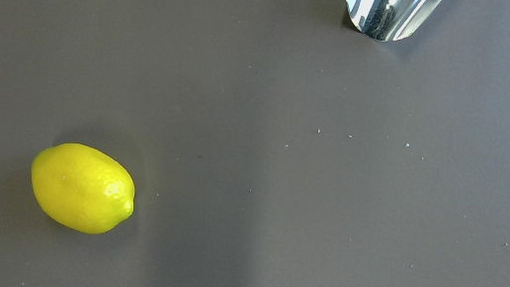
Am I right that the lemon is wider than 200 mm?
=> nope
Work out how far the lemon is from the camera's viewpoint. Report lengths in millimetres.
=> approx. 353 mm
